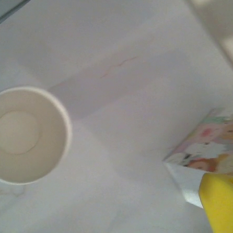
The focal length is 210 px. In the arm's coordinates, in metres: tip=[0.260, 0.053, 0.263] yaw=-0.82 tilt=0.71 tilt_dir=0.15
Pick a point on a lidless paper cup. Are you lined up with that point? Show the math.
Lidless paper cup: pixel (21, 134)
Spot straight below the gripper: (25, 148)
Offset right in the image: about -0.008 m
Offset up in the image: about 0.022 m
Image right, in the arm's axes = (cos(yaw), sin(yaw)) = (cos(-0.82), sin(-0.82)) = (0.682, -0.731)
Image up, in the arm's axes = (-sin(yaw), cos(yaw)) = (0.731, 0.682)
Move = offset right * image right + offset up * image up = -0.008 * (0.682, -0.731) + 0.022 * (0.731, 0.682) = (0.011, 0.021) m
Target = tip + move = (0.260, 0.053) + (0.011, 0.021) = (0.271, 0.074) m
Distance to move = sqrt(0.011^2 + 0.021^2) = 0.024 m
Lined up (within 0.02 m)? 0.024 >= 0.02, so no
